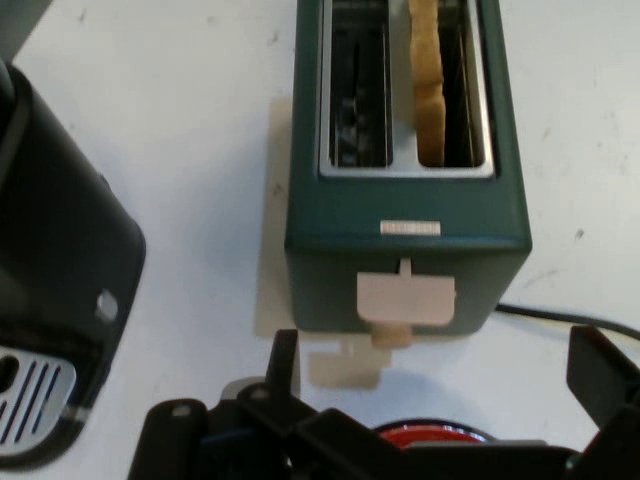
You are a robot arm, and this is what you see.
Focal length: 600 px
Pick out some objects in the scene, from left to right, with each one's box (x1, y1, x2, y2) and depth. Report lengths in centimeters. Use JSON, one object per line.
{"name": "black coffee machine", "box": [0, 60, 145, 468], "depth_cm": 37.3}
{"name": "green toaster", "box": [285, 0, 532, 346], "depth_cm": 30.5}
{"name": "red round object", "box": [380, 424, 486, 449], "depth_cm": 35.6}
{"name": "bread slice", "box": [408, 0, 446, 167], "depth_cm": 30.3}

